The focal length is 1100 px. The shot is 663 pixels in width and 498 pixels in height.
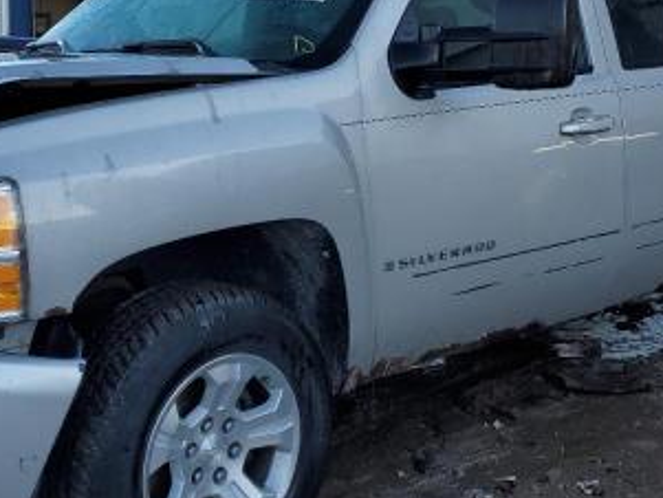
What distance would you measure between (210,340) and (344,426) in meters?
1.74

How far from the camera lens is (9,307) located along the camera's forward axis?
2.43 m

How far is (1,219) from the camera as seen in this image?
2.39 metres

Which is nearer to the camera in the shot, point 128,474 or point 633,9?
point 128,474

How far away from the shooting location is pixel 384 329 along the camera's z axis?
132 inches

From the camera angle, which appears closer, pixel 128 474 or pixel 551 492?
pixel 128 474

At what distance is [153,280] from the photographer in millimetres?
2931

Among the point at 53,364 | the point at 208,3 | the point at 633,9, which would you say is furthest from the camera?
the point at 633,9

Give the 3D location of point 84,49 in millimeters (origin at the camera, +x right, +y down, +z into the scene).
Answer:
(-876, -708, 3838)

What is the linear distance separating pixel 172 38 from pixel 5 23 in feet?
53.5

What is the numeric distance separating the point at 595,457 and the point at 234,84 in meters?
2.11

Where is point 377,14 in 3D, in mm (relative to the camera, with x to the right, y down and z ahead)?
(139, -714, 3341)

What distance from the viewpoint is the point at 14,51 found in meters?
3.55

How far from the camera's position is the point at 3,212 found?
7.87 feet

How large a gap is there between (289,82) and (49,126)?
2.48 ft

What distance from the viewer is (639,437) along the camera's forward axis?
14.3ft

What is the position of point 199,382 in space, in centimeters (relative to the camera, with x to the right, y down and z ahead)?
(-35, 35, 286)

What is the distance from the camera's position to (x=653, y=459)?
4.12 meters

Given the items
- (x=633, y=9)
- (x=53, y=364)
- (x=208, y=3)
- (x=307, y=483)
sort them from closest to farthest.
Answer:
(x=53, y=364) → (x=307, y=483) → (x=208, y=3) → (x=633, y=9)

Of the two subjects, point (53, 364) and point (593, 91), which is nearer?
point (53, 364)

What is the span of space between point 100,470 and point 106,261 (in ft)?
1.62

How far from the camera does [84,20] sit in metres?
4.18

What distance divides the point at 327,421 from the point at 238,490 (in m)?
0.33
